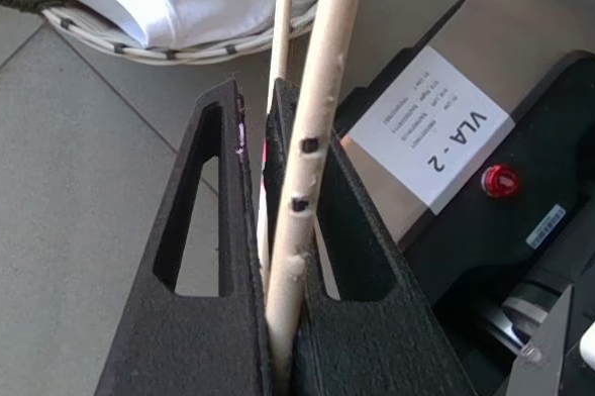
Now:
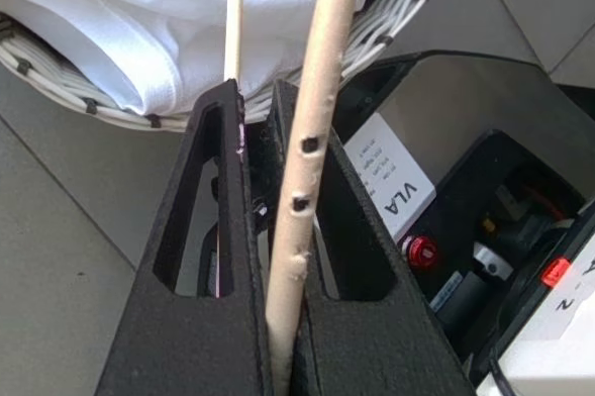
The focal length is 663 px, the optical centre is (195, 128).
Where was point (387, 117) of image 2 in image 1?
[441, 49]
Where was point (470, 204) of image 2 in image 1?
[562, 133]
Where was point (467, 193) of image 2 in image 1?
[557, 122]
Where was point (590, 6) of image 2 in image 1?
out of view
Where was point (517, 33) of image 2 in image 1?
out of view
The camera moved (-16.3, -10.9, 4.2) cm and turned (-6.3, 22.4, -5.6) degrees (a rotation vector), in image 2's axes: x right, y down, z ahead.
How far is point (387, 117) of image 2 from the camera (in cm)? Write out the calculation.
In image 1: (441, 49)
Lens distortion: small
With the camera's turn undone = (441, 49) rotated by (6.3, -22.4, 5.6) degrees = (183, -8)
Shift in x = 183 − 387 = -204 px
Pixels from centre = 183 − 195 = -12 px
Depth = (focal length × move right − pixels from centre × move ahead) / shift = (663 × (-16.3) − (-12) × 4.2) / (-204) = (-10806.9 − (-50.4)) / (-204) = -10756.5 / (-204) = 52.7 cm
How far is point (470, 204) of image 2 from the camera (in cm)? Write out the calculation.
In image 1: (562, 133)
Lens distortion: small
With the camera's turn undone = (562, 133) rotated by (6.3, -22.4, 5.6) degrees = (273, 83)
Shift in x = 273 − 470 = -197 px
Pixels from centre = 273 − 195 = 78 px
Depth = (focal length × move right − pixels from centre × move ahead) / shift = (663 × (-16.3) − 78 × 4.2) / (-197) = (-10806.9 − 327.6) / (-197) = -11134.5 / (-197) = 56.5 cm
